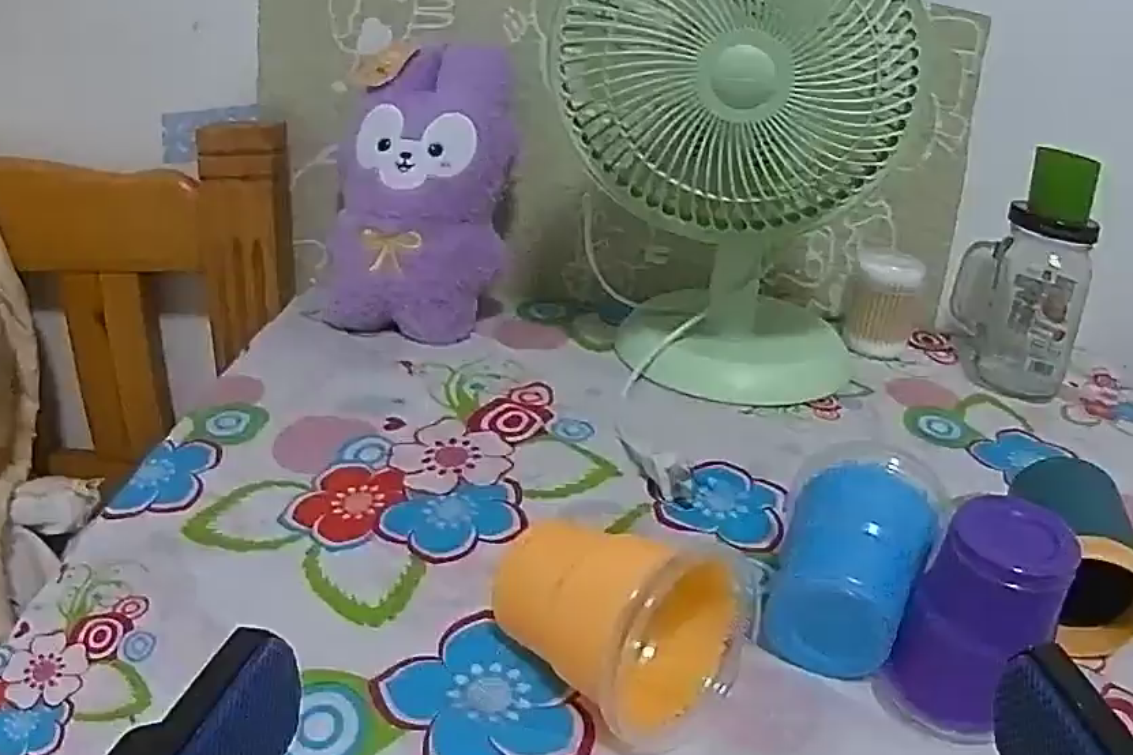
(1) Point to the purple plush toy.
Solution: (x=421, y=202)
(2) Give the pixel coordinates of a purple cup.
Solution: (x=983, y=618)
